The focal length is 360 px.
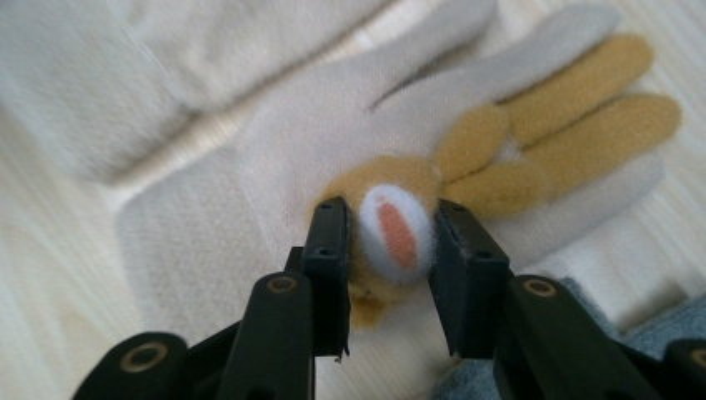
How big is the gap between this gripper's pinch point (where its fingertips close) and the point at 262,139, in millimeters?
45

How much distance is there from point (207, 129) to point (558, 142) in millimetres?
124

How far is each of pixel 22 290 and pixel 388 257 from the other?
154mm

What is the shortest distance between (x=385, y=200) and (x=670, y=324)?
0.11m

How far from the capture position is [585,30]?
101 millimetres

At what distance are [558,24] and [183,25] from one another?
124mm

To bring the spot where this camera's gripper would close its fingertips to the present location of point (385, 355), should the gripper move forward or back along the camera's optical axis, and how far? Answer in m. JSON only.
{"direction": "forward", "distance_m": 0.020}

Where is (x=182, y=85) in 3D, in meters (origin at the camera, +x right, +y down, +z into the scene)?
(-0.062, -0.041, 0.131)

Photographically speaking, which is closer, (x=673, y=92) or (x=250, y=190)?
(x=250, y=190)

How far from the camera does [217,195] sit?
0.448 ft

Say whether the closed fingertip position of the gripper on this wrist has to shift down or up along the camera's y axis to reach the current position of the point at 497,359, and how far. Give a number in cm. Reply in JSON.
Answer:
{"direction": "down", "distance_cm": 2.4}

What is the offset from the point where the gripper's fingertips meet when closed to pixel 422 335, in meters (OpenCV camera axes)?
(0.017, 0.043, 0.020)

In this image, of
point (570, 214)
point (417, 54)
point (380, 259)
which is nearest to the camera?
point (380, 259)

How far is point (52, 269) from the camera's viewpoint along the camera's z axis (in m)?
0.14

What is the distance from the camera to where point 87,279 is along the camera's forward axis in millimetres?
142

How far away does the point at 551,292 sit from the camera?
0.212 ft

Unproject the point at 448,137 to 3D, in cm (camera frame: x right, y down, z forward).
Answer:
(2.6, -1.7, 9.8)

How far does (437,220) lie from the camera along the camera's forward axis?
0.08 meters

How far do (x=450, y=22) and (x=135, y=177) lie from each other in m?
0.14

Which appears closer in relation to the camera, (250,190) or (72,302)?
(250,190)

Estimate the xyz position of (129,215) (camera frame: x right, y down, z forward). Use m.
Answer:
(-0.088, 0.006, 0.142)

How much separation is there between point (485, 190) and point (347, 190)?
0.118 ft

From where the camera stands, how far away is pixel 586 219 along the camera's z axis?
10.4 centimetres

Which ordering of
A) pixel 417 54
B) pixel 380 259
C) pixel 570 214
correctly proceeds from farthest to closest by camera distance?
1. pixel 417 54
2. pixel 570 214
3. pixel 380 259

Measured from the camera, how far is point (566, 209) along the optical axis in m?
0.10

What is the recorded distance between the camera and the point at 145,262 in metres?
0.14

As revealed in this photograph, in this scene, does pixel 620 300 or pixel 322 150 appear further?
pixel 620 300
